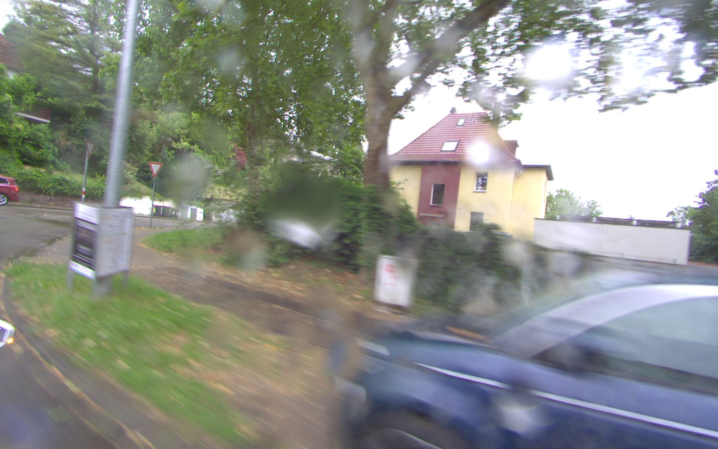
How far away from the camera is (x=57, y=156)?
104 feet

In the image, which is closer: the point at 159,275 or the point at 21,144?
the point at 159,275

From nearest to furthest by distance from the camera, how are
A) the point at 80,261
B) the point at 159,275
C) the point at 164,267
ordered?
the point at 80,261 → the point at 159,275 → the point at 164,267

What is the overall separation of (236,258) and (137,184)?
1164 inches

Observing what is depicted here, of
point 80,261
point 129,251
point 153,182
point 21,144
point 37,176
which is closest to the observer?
point 80,261

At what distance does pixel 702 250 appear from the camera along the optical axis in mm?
30696

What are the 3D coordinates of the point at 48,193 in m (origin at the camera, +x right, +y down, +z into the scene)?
(-23.50, -2.99, 27.76)

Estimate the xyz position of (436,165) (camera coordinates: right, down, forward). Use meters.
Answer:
(6.07, -5.30, 29.45)

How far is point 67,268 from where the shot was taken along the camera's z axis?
6007 mm

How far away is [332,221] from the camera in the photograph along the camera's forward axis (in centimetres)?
1057

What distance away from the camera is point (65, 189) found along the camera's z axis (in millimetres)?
28204

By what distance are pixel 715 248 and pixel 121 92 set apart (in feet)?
139

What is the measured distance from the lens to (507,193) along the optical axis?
88.6ft

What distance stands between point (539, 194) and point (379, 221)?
22.3m

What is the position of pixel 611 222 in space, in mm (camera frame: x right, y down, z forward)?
(13439, -638, 19748)

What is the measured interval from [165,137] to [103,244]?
61263mm

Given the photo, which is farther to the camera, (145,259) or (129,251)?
(145,259)

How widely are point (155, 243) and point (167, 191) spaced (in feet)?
91.9

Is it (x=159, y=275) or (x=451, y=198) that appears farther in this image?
(x=451, y=198)

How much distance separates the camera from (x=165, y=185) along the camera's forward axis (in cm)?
3612

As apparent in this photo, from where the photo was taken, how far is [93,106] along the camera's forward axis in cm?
3265

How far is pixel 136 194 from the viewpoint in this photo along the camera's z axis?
33.5 meters

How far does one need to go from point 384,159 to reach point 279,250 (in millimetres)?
3751
